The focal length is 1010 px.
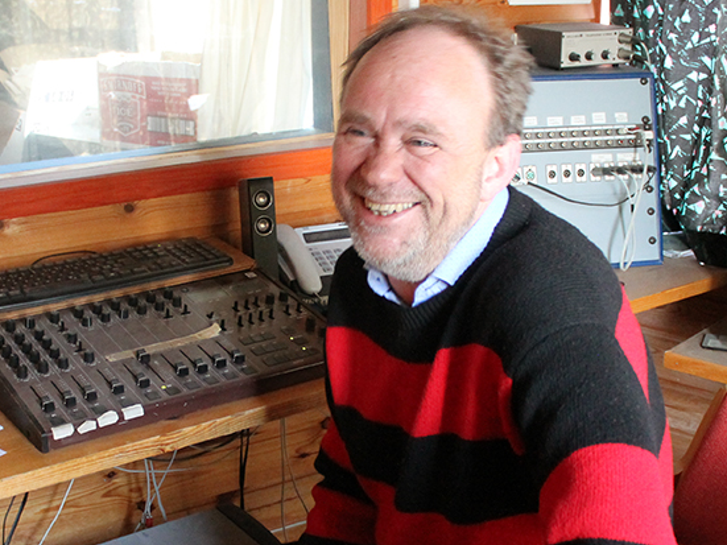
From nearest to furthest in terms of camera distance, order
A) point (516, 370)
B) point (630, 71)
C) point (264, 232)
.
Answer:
point (516, 370)
point (264, 232)
point (630, 71)

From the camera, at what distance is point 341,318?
1409mm

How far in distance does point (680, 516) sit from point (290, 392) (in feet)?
1.92

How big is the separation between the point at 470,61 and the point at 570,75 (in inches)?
42.9

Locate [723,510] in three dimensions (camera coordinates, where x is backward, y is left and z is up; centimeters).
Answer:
(-127, -45, -30)

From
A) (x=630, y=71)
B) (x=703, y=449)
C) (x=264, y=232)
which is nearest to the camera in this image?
(x=703, y=449)

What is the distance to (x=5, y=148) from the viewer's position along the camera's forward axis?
6.41ft

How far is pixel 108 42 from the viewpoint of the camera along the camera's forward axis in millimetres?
2031

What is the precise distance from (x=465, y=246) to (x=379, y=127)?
186mm

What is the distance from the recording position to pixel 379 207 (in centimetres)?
129

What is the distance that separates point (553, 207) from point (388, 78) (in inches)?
43.7

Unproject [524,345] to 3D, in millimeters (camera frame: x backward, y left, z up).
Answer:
(-1112, -175, -80)

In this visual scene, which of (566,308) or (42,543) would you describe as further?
(42,543)

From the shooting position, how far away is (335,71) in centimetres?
228

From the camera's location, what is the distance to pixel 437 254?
125 centimetres

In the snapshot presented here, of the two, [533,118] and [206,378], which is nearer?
[206,378]

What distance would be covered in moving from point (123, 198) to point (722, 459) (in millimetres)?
1197

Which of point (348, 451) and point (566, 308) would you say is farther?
point (348, 451)

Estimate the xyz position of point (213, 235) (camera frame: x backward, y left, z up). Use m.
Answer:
(-2.10, 0.31, 0.08)

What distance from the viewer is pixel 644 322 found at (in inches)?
106

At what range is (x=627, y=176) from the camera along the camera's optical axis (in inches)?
92.2

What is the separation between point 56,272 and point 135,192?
27 cm

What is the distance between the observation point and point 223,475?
2.30 metres
